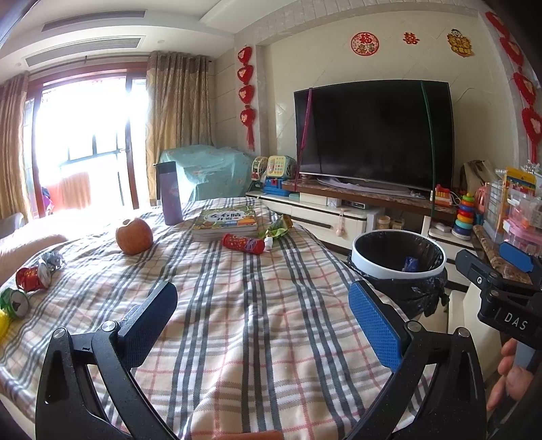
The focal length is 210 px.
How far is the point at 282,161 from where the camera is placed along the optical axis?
5.670 feet

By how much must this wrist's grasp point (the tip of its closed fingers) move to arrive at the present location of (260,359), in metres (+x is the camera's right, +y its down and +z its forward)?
(0.000, 0.106, 0.052)

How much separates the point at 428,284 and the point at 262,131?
206.5 centimetres

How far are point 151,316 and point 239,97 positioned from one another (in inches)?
93.78

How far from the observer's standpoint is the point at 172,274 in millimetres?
346

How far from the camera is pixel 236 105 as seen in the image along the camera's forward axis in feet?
7.18

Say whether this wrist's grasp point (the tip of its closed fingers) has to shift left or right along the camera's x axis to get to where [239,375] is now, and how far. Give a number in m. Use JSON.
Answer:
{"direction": "left", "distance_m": 0.020}

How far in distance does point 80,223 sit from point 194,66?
2.99 meters

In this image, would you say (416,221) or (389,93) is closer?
(389,93)

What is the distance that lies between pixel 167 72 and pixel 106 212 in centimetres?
252.2

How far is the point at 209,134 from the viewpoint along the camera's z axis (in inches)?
104.39

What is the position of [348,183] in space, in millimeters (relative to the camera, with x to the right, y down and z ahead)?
(599, -272, 1335)

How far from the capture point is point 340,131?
131.2 cm

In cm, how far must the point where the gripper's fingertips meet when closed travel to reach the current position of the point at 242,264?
24.9

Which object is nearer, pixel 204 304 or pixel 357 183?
pixel 204 304

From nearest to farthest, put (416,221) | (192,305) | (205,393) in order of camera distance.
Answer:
(205,393) < (192,305) < (416,221)

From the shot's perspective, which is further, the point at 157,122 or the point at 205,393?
the point at 157,122

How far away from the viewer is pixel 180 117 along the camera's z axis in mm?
2256

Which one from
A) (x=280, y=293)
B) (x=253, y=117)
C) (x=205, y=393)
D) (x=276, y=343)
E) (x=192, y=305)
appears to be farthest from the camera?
(x=253, y=117)

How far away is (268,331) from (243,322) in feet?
0.12

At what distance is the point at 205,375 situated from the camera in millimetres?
161

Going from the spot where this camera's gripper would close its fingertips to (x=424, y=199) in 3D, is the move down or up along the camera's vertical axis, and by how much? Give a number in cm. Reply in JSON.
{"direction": "up", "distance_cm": 18.1}

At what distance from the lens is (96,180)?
9.045ft

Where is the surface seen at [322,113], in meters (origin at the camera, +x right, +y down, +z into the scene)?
(0.460, -0.820, 1.367)

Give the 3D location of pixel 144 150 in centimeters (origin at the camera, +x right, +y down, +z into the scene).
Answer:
(-140.0, -87.2, 212.6)

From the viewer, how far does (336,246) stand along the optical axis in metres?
1.37

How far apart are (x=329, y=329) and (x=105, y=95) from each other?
381.5 cm
